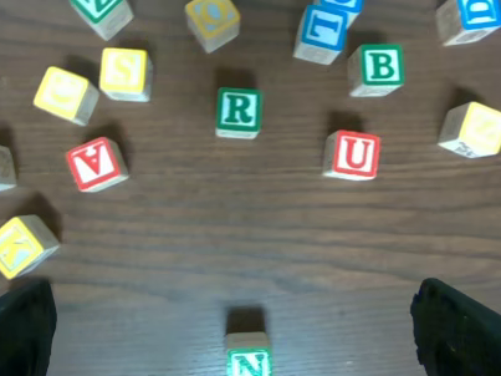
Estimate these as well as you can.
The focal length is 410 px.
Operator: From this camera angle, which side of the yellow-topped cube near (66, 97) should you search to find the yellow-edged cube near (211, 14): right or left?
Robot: right
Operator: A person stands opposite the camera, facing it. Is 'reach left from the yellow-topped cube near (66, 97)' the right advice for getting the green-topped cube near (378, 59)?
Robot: yes
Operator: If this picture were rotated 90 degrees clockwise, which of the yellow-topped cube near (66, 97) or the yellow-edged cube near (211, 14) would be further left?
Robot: the yellow-topped cube
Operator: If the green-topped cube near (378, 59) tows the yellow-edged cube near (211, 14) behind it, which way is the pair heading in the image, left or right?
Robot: right
